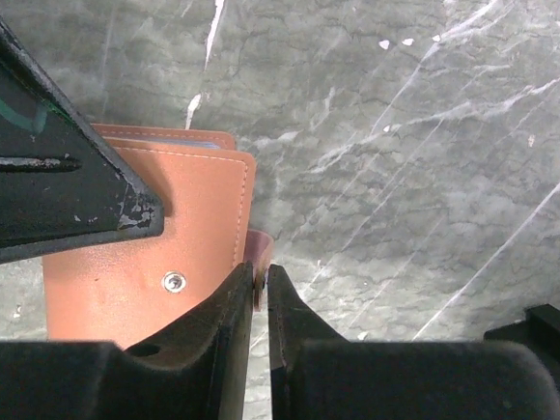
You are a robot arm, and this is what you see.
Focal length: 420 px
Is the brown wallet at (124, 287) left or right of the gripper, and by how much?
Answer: 5.1 cm to the left
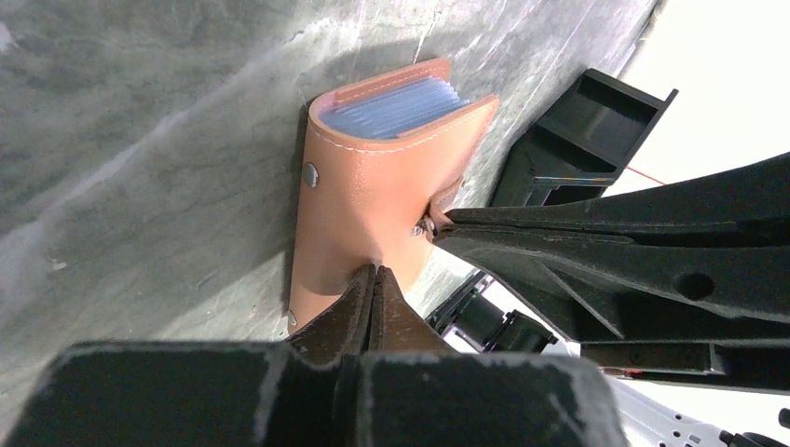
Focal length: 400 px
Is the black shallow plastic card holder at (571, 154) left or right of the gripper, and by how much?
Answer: 14.3 cm to the right
